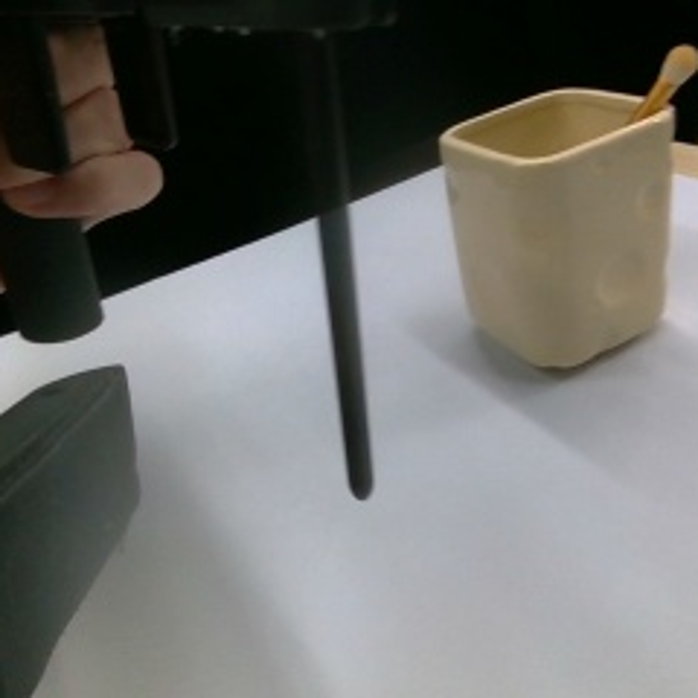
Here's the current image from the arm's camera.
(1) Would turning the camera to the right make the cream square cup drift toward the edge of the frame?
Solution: No.
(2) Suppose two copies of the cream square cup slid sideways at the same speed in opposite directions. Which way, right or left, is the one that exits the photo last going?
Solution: Left.
